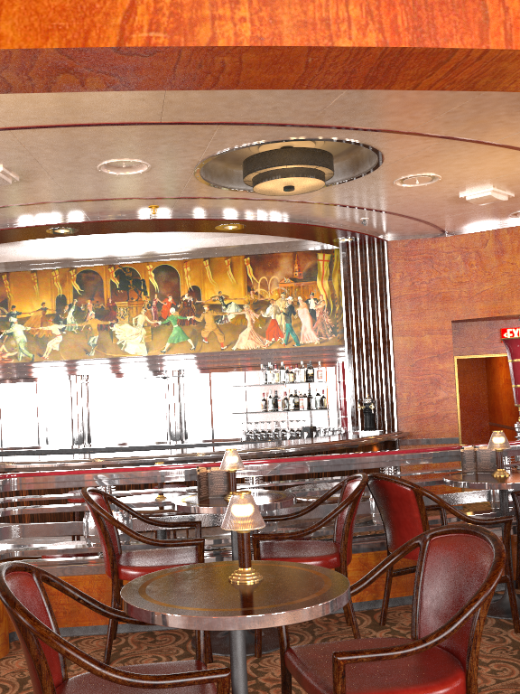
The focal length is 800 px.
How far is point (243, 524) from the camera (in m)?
2.250
